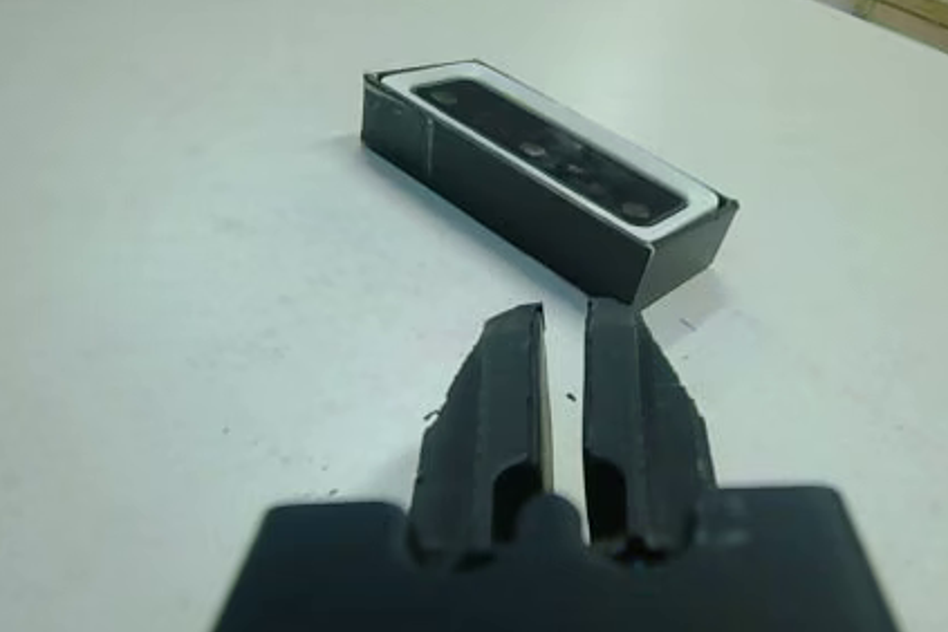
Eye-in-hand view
**Question:** If you measured the box near column 612, row 218 with a tape, what would you get along its longest side?
[A] 111 mm
[B] 194 mm
**Answer:** [A] 111 mm

**Question:** What's the z-distance of the box near column 612, row 218 from the camera?
[A] 93 mm
[B] 165 mm
**Answer:** [B] 165 mm

